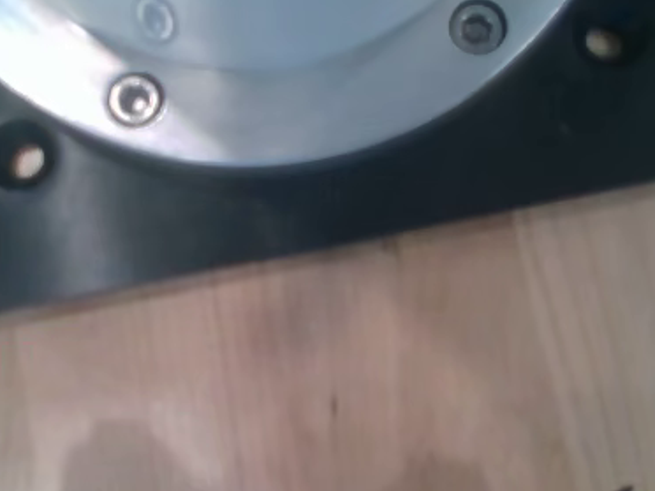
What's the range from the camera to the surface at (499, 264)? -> 17.4 centimeters
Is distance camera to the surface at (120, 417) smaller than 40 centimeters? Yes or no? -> yes
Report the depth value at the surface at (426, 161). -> 16.0 centimeters
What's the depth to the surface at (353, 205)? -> 16.2 centimeters
